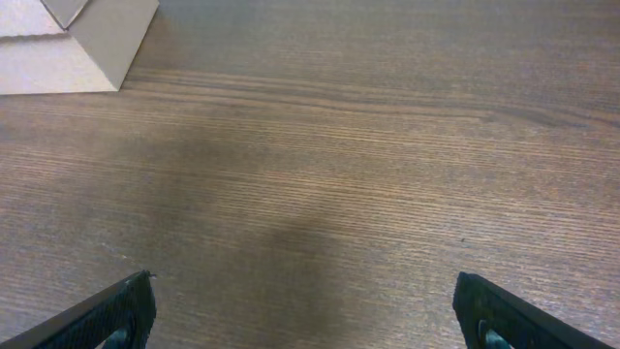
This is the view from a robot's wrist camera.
Question: move needed by the fingertips to reach the box at (70, 39), gripper frame
(in inches)
Answer: left: 7.0 in; up: 2.6 in; forward: 7.0 in

